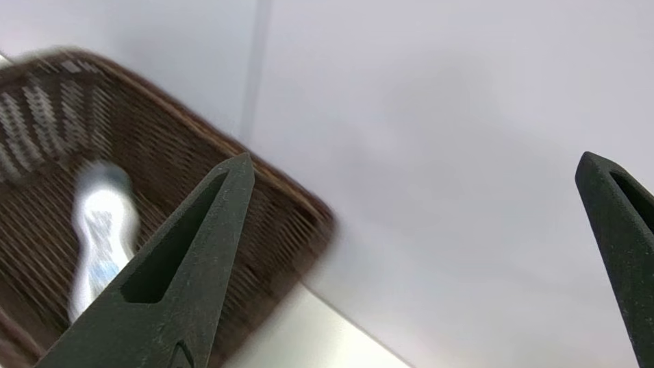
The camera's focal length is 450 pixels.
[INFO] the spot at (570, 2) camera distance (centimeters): 19
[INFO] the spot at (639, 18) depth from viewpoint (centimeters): 17
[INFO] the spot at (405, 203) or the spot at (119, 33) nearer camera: spot at (405, 203)
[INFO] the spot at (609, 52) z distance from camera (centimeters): 19
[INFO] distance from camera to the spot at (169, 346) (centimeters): 7
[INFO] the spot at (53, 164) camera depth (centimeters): 42
